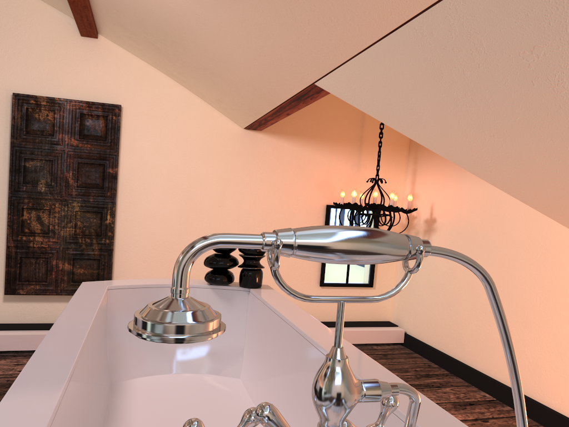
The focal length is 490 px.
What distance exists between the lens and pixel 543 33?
3.40 ft

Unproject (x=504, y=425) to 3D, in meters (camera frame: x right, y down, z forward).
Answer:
(1.11, 0.97, 2.48)

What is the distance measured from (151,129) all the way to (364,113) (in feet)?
5.29

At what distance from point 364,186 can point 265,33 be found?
6.77 ft

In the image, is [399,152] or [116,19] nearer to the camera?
[116,19]

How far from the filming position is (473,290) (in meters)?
3.08

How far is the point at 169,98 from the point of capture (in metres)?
3.41

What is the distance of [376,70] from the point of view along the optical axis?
1.65 metres

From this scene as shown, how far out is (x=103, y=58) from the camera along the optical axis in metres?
3.28

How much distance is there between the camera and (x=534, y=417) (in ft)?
8.38

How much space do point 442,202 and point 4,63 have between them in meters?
3.03

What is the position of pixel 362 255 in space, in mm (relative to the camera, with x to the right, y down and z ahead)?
(62, 18, 392)

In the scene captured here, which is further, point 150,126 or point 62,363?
point 150,126

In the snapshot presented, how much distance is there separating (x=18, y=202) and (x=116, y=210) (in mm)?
594

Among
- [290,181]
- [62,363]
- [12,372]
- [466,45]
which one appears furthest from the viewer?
[290,181]

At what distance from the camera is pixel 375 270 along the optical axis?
12.9ft

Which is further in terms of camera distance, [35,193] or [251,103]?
[35,193]

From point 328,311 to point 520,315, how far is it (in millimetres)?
1513

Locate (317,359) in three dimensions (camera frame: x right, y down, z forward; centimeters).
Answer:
(9, 35, 135)

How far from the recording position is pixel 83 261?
10.7 ft

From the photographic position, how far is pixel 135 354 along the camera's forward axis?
2.03m

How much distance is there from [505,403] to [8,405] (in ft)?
8.68

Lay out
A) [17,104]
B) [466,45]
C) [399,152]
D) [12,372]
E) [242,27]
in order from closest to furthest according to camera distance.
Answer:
1. [466,45]
2. [242,27]
3. [12,372]
4. [17,104]
5. [399,152]
